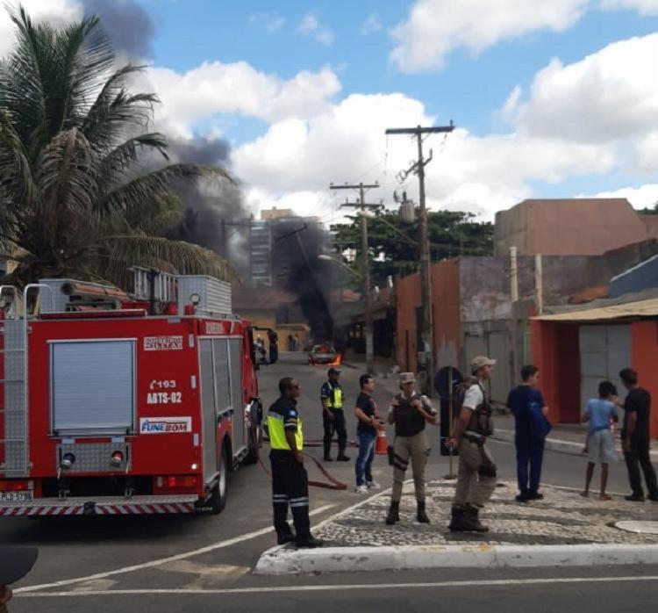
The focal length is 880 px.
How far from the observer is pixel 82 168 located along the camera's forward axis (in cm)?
1558

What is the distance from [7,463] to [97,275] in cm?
876

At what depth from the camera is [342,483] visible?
1238cm

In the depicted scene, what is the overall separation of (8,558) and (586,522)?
7119mm

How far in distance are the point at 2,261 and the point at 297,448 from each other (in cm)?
1172

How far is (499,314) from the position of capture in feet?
103

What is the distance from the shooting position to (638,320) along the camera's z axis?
16625 mm

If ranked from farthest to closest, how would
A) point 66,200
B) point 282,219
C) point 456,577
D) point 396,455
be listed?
point 282,219 → point 66,200 → point 396,455 → point 456,577

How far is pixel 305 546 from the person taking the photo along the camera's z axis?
7883mm

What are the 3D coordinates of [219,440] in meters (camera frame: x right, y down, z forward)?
(-1.27, 1.55, 10.16)

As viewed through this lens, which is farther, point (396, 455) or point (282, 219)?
point (282, 219)

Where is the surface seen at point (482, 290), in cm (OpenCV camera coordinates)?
(551, -58, 3138)

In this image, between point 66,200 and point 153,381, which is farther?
point 66,200

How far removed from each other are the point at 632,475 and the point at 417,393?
3063mm

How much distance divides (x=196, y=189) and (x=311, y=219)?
32.8 meters

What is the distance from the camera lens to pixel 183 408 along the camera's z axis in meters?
8.93

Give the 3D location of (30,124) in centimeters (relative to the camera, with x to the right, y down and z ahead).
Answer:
(-564, -344, 1655)

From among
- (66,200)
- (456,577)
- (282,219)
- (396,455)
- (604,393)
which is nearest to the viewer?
(456,577)

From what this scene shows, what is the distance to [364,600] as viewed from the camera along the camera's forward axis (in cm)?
669

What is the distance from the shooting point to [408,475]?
43.0 feet

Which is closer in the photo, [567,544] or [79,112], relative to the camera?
[567,544]

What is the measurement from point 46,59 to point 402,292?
28.3 metres

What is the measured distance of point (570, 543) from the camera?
317 inches
